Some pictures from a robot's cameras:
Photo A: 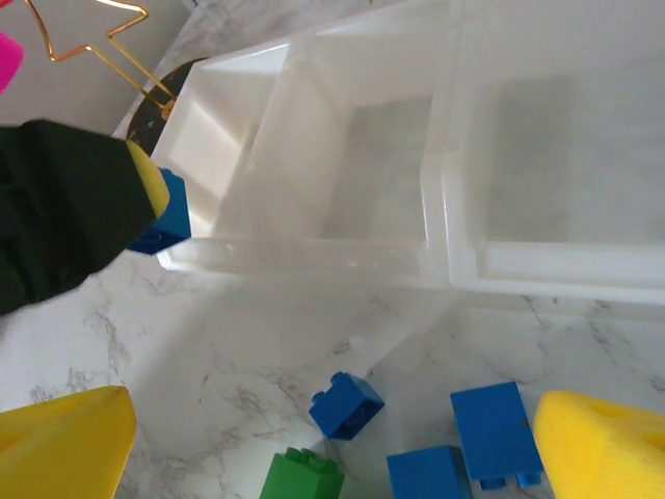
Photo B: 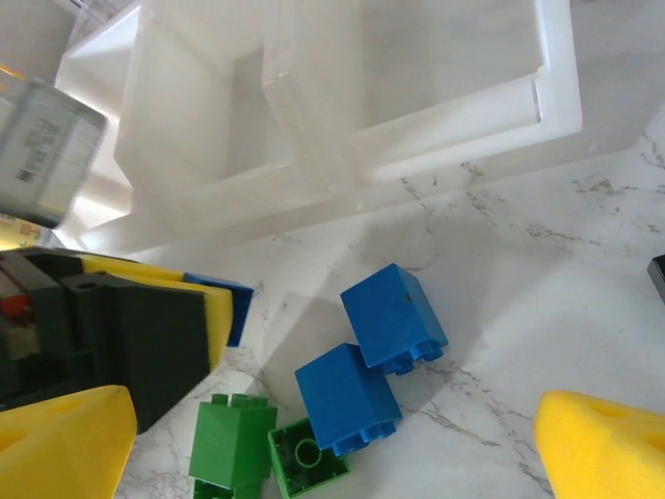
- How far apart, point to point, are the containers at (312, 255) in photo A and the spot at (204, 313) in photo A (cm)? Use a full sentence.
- The containers at (312, 255) in photo A and the spot at (204, 313) in photo A are 13.3 cm apart.
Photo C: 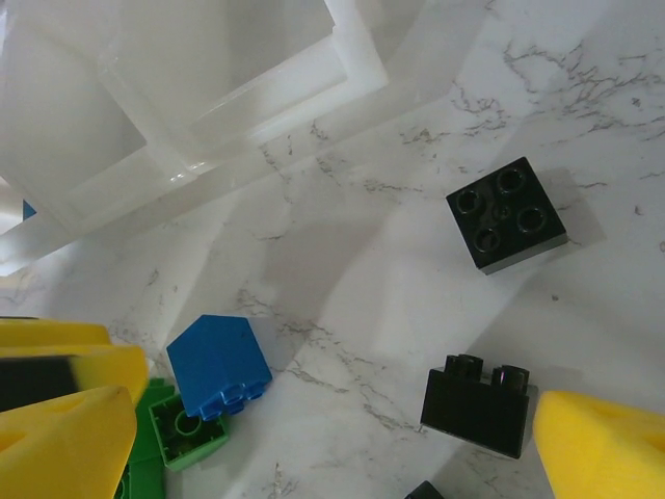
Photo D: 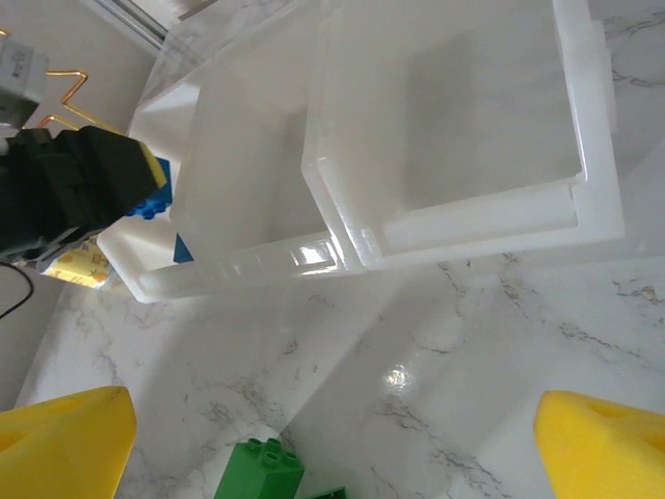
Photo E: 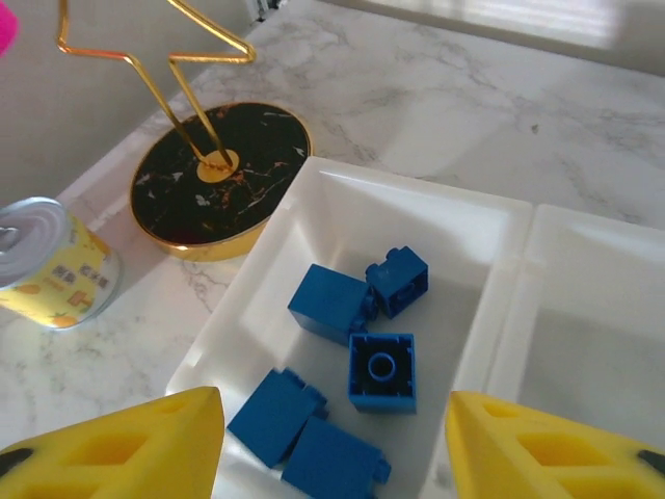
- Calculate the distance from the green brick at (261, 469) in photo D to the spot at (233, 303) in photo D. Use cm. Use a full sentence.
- The estimated distance from the spot at (233, 303) in photo D to the green brick at (261, 469) in photo D is 14.2 cm.
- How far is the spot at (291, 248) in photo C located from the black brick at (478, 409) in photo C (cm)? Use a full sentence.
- The distance from the spot at (291, 248) in photo C to the black brick at (478, 409) in photo C is 12.5 cm.
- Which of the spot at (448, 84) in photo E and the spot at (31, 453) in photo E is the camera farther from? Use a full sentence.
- For the spot at (448, 84) in photo E versus the spot at (31, 453) in photo E, the deeper object is the spot at (448, 84) in photo E.
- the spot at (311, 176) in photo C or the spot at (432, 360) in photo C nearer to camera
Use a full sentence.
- Weighing the spot at (311, 176) in photo C against the spot at (432, 360) in photo C for camera distance, the nearer is the spot at (432, 360) in photo C.
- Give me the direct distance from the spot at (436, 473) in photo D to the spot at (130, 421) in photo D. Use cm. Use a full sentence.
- distance from the spot at (436, 473) in photo D to the spot at (130, 421) in photo D is roughly 15.8 cm
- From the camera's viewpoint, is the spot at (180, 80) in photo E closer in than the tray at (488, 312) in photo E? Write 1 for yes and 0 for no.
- 0
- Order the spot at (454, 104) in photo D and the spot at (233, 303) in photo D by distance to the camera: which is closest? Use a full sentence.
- Of the spot at (454, 104) in photo D and the spot at (233, 303) in photo D, the camera is closer to the spot at (454, 104) in photo D.
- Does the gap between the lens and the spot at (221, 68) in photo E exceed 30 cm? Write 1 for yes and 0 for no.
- 1
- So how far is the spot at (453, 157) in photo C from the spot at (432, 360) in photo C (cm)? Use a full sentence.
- Going straight from the spot at (453, 157) in photo C to the spot at (432, 360) in photo C covers 8.9 cm.
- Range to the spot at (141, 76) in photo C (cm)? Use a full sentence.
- The camera sees the spot at (141, 76) in photo C at a depth of 20.2 cm.
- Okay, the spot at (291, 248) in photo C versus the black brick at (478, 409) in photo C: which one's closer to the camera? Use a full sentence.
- Between the spot at (291, 248) in photo C and the black brick at (478, 409) in photo C, the one more in the foreground is the black brick at (478, 409) in photo C.
